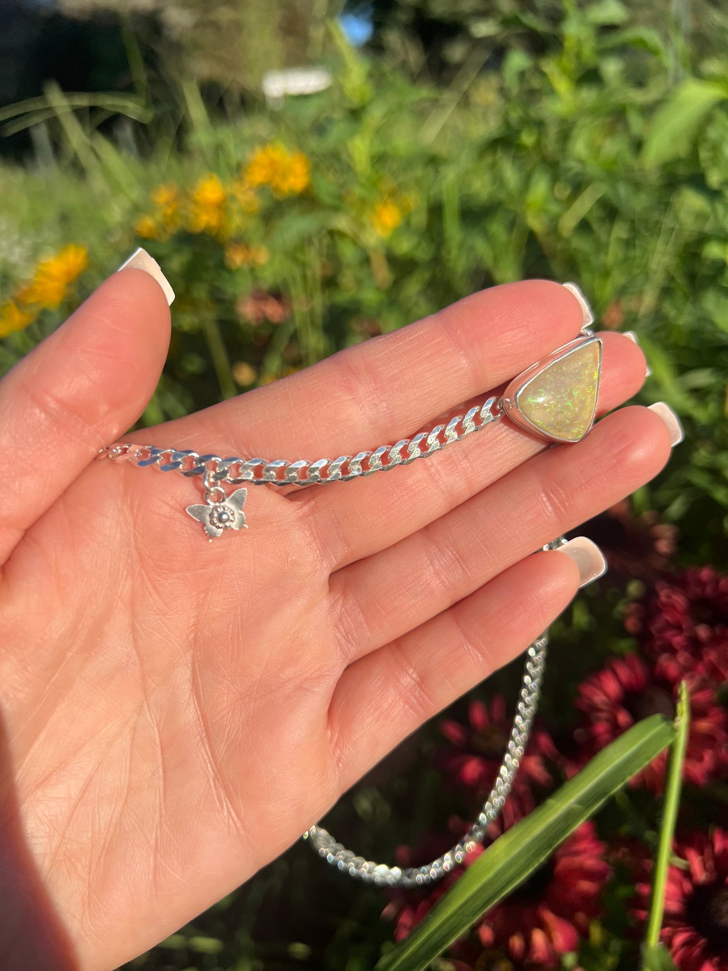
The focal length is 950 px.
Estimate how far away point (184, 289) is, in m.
0.253
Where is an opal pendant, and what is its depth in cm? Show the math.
Position in the image: (558, 392)
Edges: (526, 430), (601, 341)
Span in pixels = √((601 - 526)² + (430 - 341)²) = 116 px
Actual span ≈ 2.1 cm
Depth = focal length × actual span / span in pixels = 950 × 2.1 / 116 = 17.2 cm
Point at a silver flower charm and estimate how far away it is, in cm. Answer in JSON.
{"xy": [221, 514], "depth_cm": 17.3}
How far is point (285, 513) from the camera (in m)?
0.179
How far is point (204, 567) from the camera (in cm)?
17.4
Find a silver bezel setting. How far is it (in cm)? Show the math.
Position in the image: (532, 374)
Edges: (516, 424), (594, 337)
Span in pixels = √((594 - 516)² + (424 - 337)²) = 117 px
Actual span ≈ 2.2 cm
Depth = focal length × actual span / span in pixels = 950 × 2.2 / 117 = 17.9 cm
